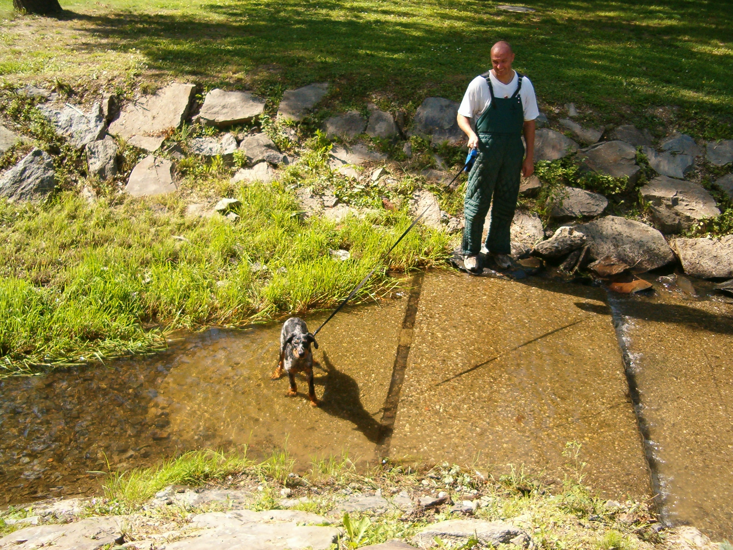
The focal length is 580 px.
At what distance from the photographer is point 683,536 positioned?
10.4ft

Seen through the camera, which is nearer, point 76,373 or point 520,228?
point 76,373

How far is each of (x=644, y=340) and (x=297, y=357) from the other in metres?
3.06

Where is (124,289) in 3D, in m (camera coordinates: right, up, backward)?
(-2.16, -0.13, -5.16)

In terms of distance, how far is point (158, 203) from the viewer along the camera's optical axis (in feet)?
22.3

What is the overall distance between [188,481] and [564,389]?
8.95 feet

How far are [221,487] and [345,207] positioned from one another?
410 cm

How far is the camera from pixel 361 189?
23.2ft

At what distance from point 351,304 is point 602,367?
2254 millimetres

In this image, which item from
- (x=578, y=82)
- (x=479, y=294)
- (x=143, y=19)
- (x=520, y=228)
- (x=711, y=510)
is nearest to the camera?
(x=711, y=510)

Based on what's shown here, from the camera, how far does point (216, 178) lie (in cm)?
723

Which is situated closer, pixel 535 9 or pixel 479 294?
pixel 479 294

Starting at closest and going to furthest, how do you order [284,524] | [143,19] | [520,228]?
[284,524], [520,228], [143,19]

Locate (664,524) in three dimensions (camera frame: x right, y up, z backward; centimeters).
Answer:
(170, -142, -329)

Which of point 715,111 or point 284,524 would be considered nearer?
point 284,524

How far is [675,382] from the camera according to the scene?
4461 millimetres

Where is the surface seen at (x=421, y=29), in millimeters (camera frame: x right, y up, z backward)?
(987, 4407, -10383)

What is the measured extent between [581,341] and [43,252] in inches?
203

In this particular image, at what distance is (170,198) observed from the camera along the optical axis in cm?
682

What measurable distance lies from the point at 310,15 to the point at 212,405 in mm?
9033

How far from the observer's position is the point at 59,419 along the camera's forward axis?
3977 millimetres

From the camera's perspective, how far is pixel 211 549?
96.2 inches

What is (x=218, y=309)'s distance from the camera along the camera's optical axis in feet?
17.1
